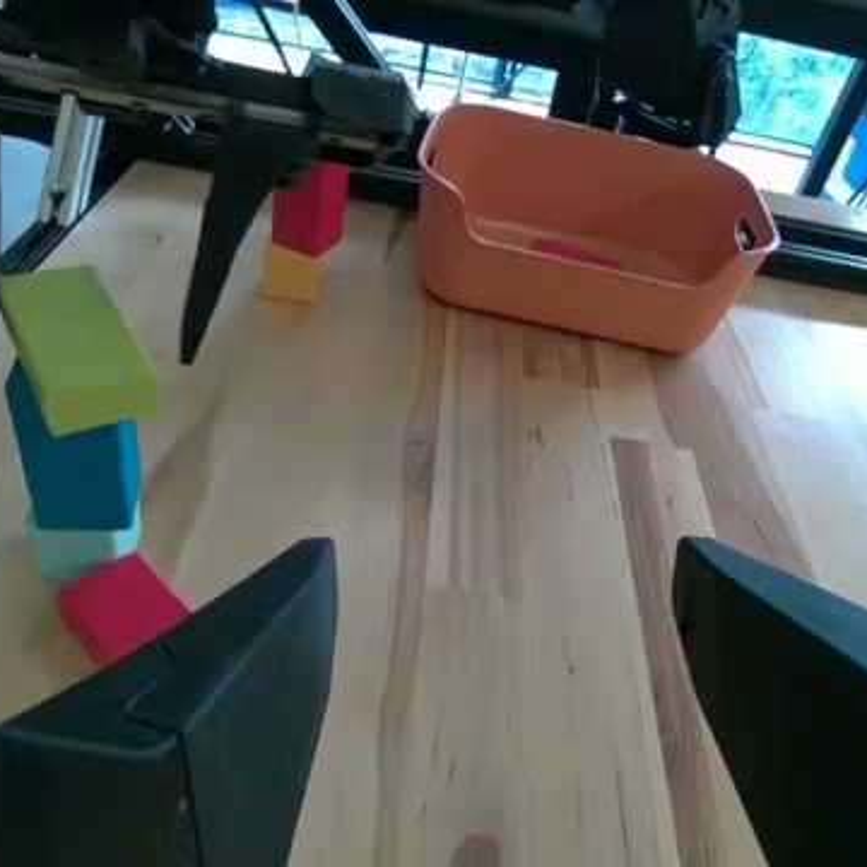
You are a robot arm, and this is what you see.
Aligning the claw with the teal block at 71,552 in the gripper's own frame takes 5.4 inches to the left and 3.0 inches down.
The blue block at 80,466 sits 9.4 inches from the camera.
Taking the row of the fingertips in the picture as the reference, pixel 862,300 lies above it.
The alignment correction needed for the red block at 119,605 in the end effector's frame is 4.7 inches to the left and 3.5 inches down.
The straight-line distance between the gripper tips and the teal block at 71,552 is 8.3 inches.
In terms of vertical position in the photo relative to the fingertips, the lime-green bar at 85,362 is further up.
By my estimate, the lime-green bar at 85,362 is 8.3 inches from the camera.
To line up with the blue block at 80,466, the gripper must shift left.
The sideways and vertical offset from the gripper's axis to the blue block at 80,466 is 4.8 inches to the left and 1.5 inches down.
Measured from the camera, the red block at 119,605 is 10.2 inches away.
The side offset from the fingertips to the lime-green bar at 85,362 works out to 4.2 inches to the left.
